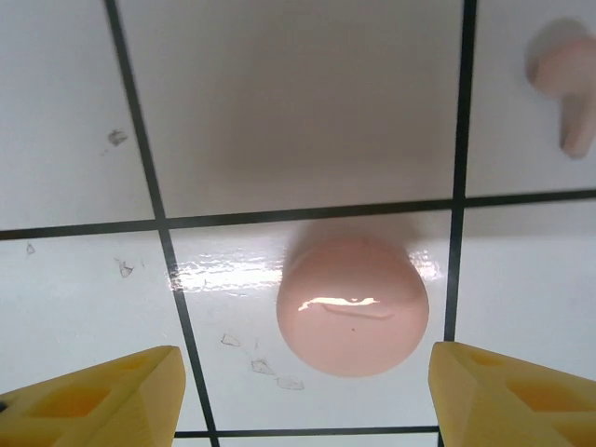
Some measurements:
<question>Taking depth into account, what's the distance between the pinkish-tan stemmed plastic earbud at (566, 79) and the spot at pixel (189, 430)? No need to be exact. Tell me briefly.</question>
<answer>Looks like 19 cm.</answer>
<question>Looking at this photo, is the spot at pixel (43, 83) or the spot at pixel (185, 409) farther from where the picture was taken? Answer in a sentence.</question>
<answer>It's the spot at pixel (185, 409).</answer>
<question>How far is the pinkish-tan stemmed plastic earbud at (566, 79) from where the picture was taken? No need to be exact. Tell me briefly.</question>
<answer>10 cm from the camera.</answer>
